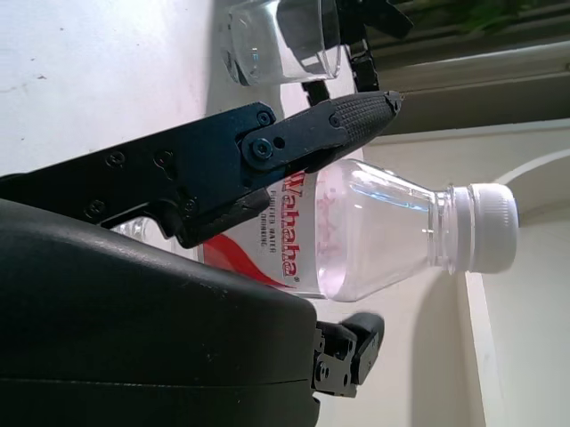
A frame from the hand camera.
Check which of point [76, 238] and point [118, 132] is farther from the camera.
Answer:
point [118, 132]
